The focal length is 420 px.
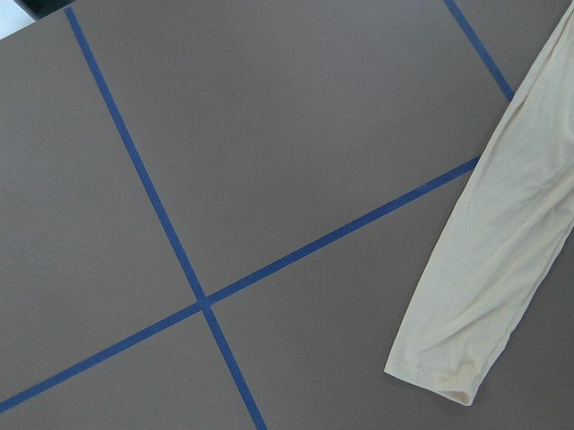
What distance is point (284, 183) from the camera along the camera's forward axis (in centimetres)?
45.7

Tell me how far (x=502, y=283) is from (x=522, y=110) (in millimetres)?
188

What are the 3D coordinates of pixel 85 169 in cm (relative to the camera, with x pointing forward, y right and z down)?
(47.2, -22.9, -5.4)

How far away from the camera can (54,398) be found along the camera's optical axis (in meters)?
0.437

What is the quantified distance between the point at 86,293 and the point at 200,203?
15.6 cm

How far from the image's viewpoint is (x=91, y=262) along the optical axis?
0.456 meters

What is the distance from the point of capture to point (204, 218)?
457 millimetres

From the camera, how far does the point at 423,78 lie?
18.32 inches

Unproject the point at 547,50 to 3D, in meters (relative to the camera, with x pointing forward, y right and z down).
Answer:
(0.459, 0.288, -0.185)

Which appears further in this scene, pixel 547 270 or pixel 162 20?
pixel 162 20

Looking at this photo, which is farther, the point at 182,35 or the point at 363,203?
the point at 182,35

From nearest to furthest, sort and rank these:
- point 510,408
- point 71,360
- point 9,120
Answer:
point 510,408 → point 71,360 → point 9,120

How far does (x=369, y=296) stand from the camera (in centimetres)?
43.5

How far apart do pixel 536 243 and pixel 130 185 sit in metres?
0.438

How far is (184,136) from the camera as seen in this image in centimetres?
47.2

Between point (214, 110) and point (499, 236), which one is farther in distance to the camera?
point (214, 110)

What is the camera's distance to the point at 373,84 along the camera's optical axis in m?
0.468

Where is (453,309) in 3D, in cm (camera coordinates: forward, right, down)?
(42.3, 16.8, 9.3)

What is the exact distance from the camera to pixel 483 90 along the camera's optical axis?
46.0 cm

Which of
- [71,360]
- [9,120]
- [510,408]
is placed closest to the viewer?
[510,408]

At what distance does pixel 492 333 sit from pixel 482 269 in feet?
0.212

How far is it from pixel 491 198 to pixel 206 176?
1.003 feet

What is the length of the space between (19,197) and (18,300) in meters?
0.115
